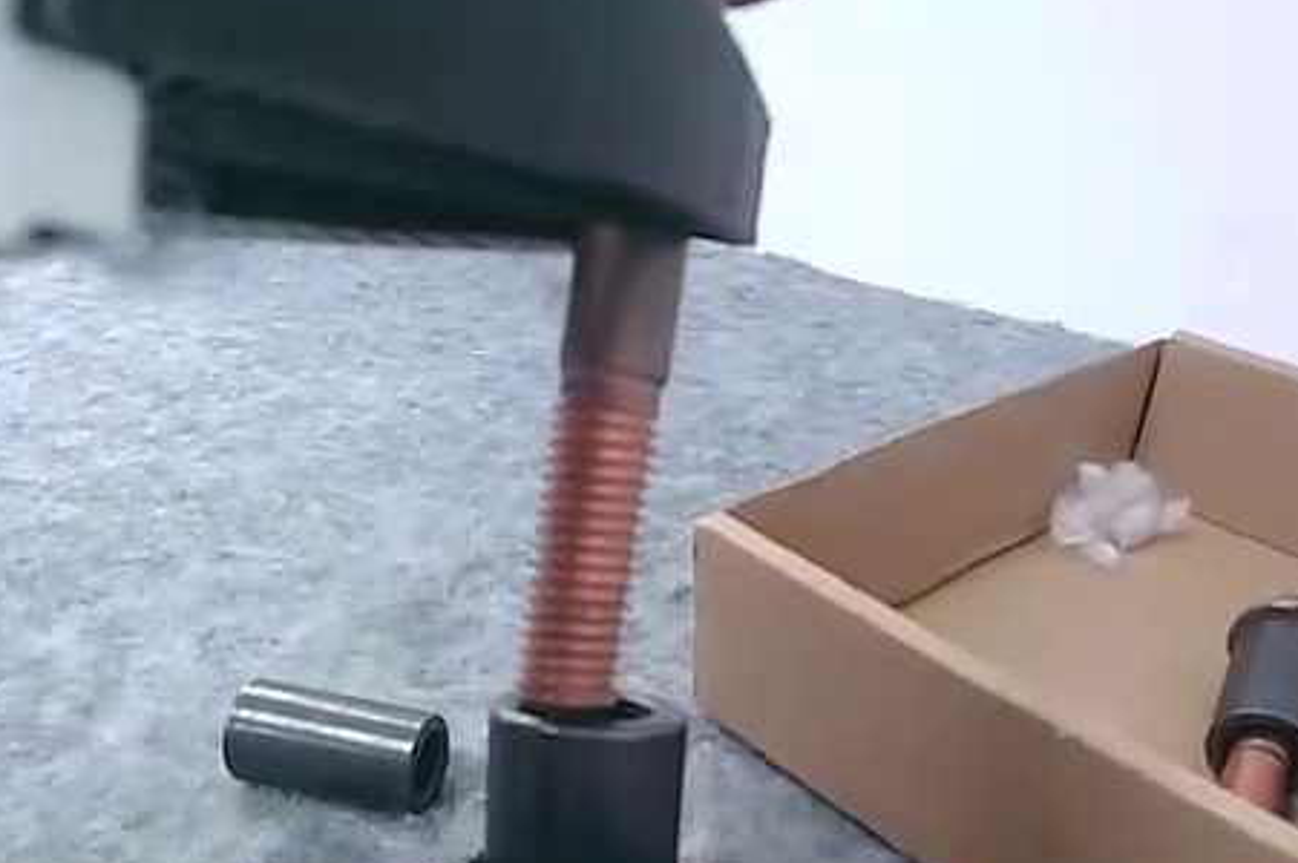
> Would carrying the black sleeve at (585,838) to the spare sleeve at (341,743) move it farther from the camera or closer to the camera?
Farther
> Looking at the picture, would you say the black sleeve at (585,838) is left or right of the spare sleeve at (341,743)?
Right
